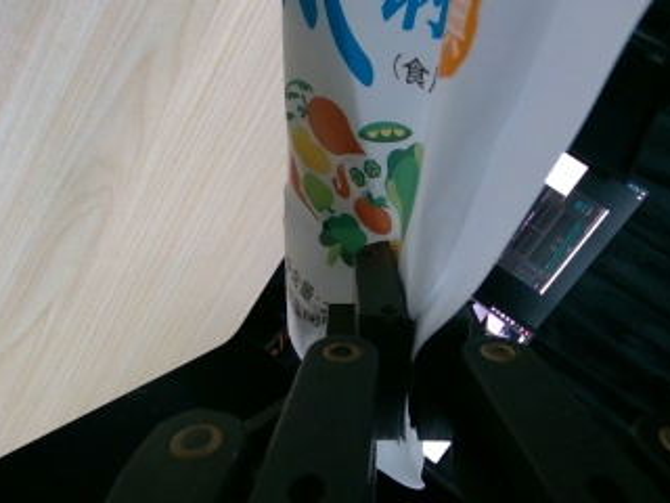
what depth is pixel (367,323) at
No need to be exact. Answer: 8 cm
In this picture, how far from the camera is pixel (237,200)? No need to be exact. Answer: 39 cm
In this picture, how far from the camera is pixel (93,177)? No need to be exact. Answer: 24 cm
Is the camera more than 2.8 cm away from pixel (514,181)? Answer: yes
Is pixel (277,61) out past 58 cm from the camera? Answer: no
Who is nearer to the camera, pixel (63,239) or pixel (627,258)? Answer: pixel (63,239)
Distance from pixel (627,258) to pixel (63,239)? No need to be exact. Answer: 165 cm
